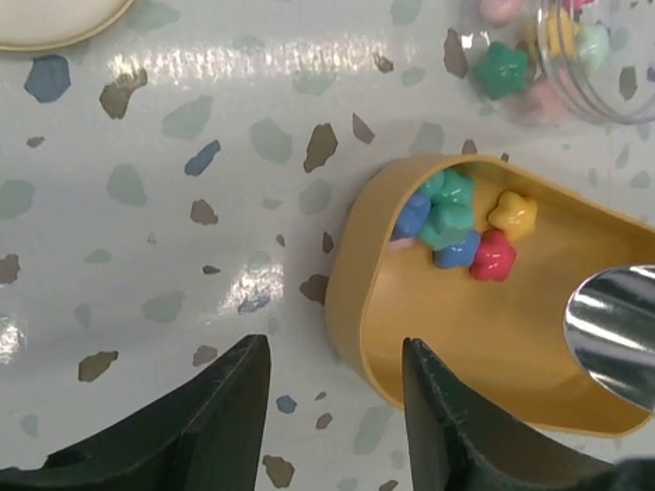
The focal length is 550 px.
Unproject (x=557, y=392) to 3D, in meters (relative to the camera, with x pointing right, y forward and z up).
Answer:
(0.124, 0.284, -0.079)

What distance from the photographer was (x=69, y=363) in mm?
197

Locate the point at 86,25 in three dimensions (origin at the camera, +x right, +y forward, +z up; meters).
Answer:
(-0.077, 0.180, 0.070)

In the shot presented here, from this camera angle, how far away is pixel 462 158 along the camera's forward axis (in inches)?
7.58

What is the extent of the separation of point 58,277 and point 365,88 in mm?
134

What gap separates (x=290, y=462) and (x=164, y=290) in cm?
9.5

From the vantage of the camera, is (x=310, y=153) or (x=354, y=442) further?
(x=354, y=442)

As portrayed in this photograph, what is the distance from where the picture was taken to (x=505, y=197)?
0.798ft

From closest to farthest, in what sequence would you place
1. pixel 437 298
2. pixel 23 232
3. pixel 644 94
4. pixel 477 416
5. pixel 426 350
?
pixel 477 416, pixel 426 350, pixel 23 232, pixel 437 298, pixel 644 94

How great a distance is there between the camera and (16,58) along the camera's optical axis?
6.96 inches

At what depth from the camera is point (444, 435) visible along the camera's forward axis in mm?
79

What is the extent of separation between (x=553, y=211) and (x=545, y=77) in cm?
6.6

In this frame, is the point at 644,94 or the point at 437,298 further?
the point at 644,94

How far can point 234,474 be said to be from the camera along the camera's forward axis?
10.2cm

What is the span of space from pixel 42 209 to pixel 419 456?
0.491ft

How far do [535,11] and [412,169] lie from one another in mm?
91

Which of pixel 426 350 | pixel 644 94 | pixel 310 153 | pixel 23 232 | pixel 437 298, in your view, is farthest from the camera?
pixel 644 94

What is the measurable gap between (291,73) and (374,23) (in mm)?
41

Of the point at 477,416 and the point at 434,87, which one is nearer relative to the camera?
the point at 477,416

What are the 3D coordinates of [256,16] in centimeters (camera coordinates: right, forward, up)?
(-2.5, 20.1, 8.3)

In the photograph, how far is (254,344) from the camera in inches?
5.32

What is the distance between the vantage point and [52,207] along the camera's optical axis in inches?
7.38

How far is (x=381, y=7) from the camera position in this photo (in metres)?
0.218
